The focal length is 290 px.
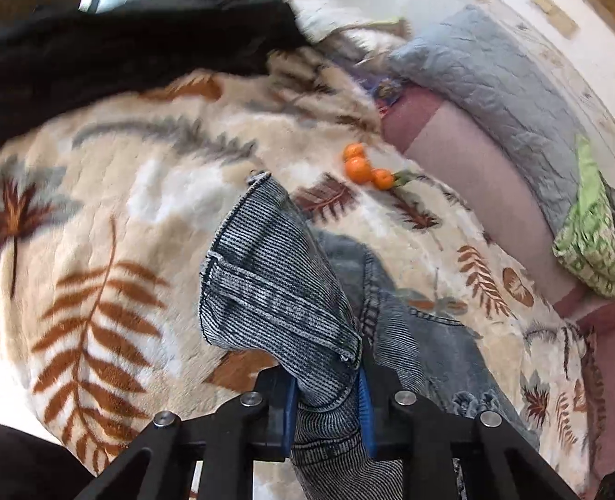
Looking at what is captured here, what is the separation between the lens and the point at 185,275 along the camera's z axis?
185 millimetres

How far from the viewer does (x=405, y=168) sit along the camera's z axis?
1.720ft

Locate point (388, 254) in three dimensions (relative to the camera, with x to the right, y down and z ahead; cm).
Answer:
(9.3, 0.5, 31.8)

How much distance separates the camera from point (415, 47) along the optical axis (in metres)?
0.493

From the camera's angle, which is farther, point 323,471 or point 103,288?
point 103,288

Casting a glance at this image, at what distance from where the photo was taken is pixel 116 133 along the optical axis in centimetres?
22.9

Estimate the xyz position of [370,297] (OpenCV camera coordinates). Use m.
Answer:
(0.038, 0.028, 0.166)

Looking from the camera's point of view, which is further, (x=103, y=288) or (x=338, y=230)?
(x=338, y=230)

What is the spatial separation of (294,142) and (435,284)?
9.90 inches

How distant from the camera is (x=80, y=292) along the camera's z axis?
0.454 feet

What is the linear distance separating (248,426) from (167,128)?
0.991ft

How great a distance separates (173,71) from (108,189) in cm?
24.1

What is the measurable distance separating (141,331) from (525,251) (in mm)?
779

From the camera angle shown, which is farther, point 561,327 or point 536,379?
point 561,327

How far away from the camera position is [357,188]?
374 millimetres

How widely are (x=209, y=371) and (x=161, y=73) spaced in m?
0.382

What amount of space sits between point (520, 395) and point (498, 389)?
0.359 ft

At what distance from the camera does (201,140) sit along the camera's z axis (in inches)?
11.00

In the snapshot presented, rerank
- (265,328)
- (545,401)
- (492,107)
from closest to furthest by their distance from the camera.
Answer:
(265,328) < (545,401) < (492,107)

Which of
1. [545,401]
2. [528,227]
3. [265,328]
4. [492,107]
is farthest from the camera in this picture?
[528,227]

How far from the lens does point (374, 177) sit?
401mm

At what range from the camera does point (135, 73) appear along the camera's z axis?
0.272 meters

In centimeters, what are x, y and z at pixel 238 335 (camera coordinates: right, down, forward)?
(-2.5, 3.0, 9.6)
